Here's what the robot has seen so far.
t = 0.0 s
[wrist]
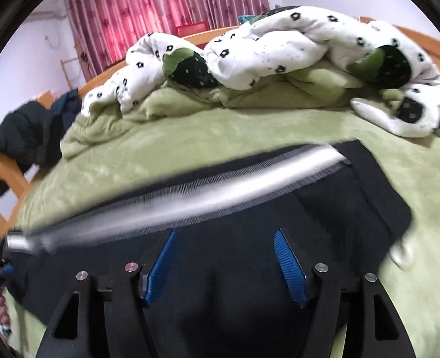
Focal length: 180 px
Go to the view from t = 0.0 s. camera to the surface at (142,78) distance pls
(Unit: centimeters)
46.3 cm
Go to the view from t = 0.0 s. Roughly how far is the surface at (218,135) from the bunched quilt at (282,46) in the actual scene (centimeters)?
25.6 cm
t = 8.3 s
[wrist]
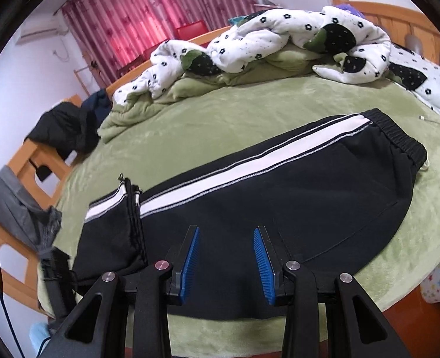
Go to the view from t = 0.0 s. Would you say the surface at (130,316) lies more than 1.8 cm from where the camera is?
Yep
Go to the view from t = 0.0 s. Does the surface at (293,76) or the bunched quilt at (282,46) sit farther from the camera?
The surface at (293,76)
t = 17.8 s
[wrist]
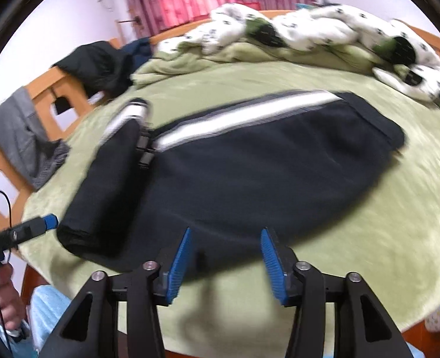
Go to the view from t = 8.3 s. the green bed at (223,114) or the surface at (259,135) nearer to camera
The surface at (259,135)
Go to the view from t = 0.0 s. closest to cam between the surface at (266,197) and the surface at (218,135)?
The surface at (266,197)
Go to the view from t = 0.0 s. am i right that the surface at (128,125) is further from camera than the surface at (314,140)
Yep
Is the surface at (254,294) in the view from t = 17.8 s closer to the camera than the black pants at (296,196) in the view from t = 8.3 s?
Yep
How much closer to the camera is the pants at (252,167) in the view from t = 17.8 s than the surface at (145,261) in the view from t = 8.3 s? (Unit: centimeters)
4.9 cm
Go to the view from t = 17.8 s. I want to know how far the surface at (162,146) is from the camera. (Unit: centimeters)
27.7 cm
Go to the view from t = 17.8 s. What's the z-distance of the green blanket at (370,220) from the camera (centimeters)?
14.2 cm
